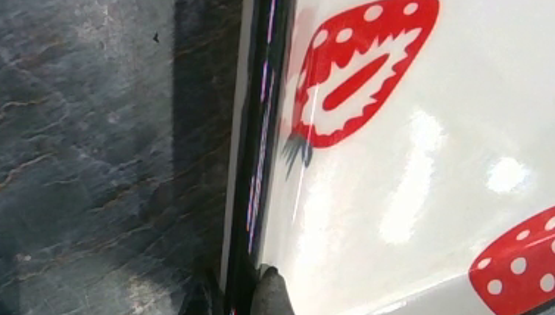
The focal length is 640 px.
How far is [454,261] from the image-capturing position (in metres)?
0.204

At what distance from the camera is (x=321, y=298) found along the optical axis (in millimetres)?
177

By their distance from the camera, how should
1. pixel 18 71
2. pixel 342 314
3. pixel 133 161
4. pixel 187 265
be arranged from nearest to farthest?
pixel 18 71
pixel 133 161
pixel 187 265
pixel 342 314

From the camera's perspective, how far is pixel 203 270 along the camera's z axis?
0.144m

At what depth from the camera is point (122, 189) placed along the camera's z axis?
0.392ft

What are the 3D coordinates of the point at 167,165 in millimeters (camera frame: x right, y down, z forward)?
(-21, 2, 122)

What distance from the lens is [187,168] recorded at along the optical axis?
0.125m

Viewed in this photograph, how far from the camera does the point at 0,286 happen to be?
11.7 cm

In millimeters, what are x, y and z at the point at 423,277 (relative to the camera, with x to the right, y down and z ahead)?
(45, 38, 199)

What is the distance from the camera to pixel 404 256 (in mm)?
187

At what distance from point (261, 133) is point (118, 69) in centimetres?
3.1

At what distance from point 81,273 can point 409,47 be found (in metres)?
0.082

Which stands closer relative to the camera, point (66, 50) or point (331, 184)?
point (66, 50)

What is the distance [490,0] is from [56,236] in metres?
0.103

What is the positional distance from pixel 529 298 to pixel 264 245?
0.151m

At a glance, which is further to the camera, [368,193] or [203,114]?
[368,193]

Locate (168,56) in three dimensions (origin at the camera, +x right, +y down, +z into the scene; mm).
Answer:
(-19, -17, 109)

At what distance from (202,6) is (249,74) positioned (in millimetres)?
16

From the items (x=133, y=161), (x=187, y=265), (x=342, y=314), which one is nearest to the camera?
(x=133, y=161)

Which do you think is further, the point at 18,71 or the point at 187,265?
the point at 187,265

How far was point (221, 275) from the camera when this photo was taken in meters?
0.142

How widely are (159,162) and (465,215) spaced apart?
107 millimetres

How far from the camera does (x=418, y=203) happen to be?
6.84 inches
